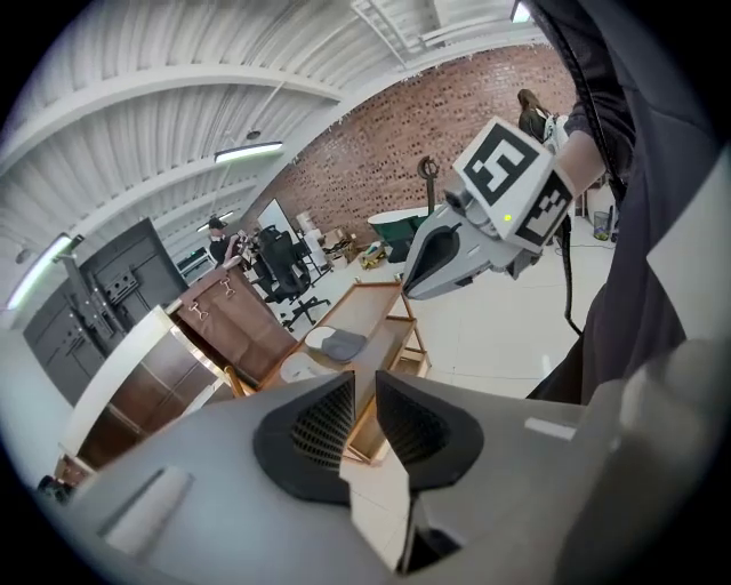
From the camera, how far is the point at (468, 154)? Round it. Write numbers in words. Eleven centimetres
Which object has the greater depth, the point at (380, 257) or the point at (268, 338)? The point at (380, 257)
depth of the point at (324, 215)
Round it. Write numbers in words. Three hundred fifty-two centimetres
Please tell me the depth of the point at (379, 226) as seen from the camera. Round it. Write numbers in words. Two hundred thirty-nine centimetres
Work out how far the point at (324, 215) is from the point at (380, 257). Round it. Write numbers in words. One hundred seventy-eight centimetres
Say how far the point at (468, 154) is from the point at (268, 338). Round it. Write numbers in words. Seventy-six centimetres
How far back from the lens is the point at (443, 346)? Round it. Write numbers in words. One hundred seven centimetres
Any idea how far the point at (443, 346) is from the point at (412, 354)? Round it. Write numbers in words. Twenty-six centimetres
